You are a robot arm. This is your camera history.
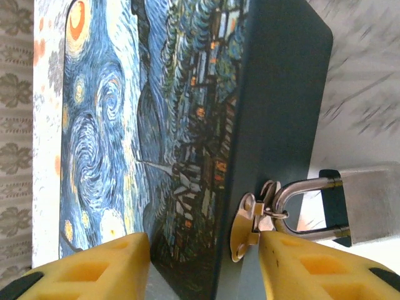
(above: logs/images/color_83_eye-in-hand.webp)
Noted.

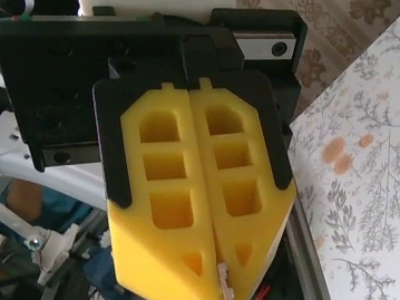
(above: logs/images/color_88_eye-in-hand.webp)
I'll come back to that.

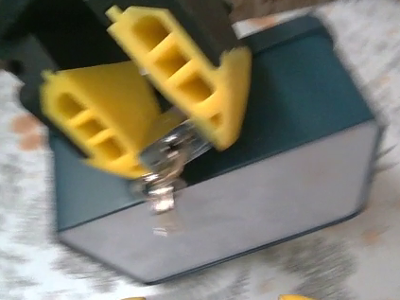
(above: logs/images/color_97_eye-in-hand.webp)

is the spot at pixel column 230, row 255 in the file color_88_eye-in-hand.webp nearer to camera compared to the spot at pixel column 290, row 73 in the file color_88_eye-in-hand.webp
yes
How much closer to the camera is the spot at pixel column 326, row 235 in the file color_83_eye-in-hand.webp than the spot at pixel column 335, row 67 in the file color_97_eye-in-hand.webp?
8.4cm
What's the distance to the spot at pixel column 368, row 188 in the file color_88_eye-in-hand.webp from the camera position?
approx. 45.3cm
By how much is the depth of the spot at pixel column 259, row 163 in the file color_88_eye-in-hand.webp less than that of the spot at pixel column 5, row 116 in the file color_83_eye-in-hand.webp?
37.4cm
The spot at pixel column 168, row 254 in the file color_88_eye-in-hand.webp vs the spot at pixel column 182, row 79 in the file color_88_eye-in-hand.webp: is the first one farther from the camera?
no
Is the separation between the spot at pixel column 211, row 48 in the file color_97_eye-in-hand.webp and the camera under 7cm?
no
